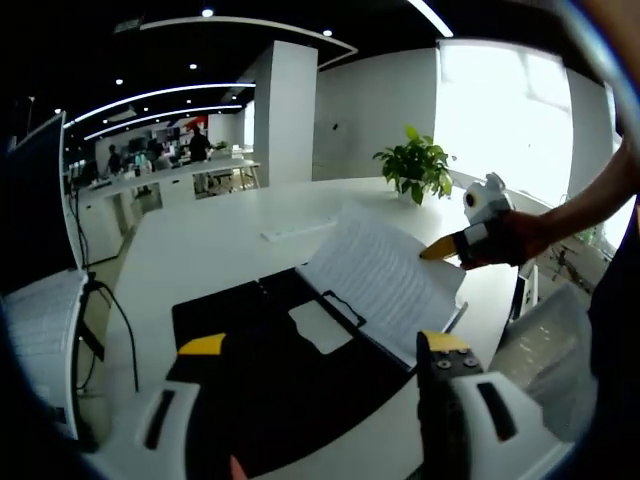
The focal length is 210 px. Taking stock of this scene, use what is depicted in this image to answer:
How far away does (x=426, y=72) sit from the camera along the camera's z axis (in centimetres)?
184.1

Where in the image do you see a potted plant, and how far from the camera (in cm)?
[418, 165], 82.7 cm

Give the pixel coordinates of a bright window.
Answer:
(499, 111)

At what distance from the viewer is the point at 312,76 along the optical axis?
241.3cm

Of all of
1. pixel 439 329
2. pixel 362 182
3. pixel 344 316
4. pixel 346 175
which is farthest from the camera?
pixel 346 175

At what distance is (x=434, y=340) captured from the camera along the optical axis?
0.088 meters

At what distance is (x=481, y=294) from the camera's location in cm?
36.5

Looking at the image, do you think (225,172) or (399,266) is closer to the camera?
(399,266)

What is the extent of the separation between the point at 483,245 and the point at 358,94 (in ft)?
11.531

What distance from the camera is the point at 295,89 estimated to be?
2.388m

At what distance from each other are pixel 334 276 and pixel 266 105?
112.76 inches

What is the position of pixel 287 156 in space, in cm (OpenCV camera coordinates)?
(-51.2, -118.7, 280.7)

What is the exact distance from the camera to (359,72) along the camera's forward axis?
2.616 m

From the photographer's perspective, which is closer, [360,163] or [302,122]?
[302,122]

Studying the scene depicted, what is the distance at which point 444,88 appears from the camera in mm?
1776

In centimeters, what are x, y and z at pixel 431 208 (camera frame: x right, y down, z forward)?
(52.7, -15.3, 92.4)

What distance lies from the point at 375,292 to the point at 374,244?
2.96 inches

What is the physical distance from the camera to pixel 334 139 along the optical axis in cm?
342.5

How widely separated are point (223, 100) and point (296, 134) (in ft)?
15.745
